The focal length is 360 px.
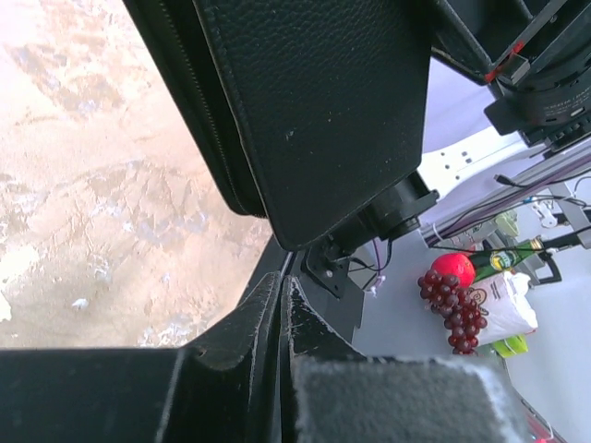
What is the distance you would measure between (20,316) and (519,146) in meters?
0.526

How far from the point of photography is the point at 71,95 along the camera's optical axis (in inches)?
12.88

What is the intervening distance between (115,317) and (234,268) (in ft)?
0.422

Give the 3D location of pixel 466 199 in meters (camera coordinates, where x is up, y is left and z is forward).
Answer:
(0.051, -0.340, 0.737)

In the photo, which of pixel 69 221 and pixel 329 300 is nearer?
pixel 69 221

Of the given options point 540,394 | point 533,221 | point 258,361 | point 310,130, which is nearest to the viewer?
point 258,361

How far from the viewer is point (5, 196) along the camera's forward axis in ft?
0.815

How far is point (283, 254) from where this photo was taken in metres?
0.439

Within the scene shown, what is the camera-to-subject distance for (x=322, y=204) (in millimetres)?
162

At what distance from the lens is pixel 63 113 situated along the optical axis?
0.312 m

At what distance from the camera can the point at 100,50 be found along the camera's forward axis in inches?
14.93

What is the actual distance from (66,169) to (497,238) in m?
0.808

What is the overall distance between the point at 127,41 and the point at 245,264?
0.298 meters

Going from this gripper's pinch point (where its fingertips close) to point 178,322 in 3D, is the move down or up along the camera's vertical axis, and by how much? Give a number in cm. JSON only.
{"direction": "down", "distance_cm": 5.7}

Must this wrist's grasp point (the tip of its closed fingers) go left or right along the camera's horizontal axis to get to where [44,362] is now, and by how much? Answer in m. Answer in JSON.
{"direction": "left", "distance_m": 0.016}

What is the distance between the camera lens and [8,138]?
0.880ft

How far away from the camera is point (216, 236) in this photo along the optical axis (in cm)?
37.4

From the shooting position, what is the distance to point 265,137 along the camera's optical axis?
0.122 metres

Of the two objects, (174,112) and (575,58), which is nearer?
(575,58)

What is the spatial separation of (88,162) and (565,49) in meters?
0.343

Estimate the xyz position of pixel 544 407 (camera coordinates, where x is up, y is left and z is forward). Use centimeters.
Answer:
(-104.7, -138.9, 203.4)

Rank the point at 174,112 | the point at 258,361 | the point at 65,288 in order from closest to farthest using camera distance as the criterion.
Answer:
1. the point at 258,361
2. the point at 65,288
3. the point at 174,112

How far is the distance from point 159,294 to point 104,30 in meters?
0.313

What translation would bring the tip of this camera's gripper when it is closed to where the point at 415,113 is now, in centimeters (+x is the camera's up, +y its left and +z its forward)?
(7.6, -6.1, 1.9)

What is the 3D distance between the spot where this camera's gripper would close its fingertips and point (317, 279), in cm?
30.1

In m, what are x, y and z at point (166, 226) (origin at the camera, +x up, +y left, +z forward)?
(-0.002, 0.125, 0.334)

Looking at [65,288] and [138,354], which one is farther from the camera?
[65,288]
